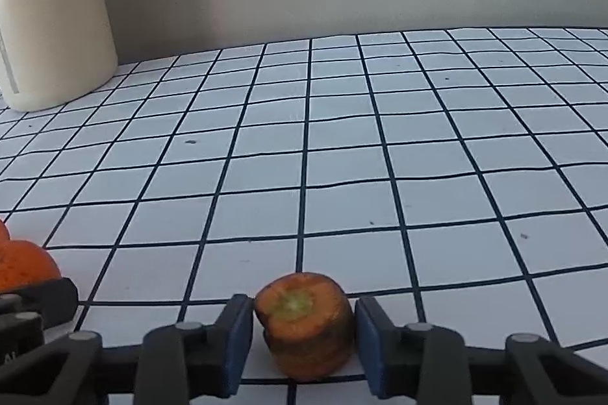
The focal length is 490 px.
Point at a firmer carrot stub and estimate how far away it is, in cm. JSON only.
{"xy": [304, 325], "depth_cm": 13.5}
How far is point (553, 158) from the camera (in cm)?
25.7
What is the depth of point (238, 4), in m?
0.506
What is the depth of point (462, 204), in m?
0.233
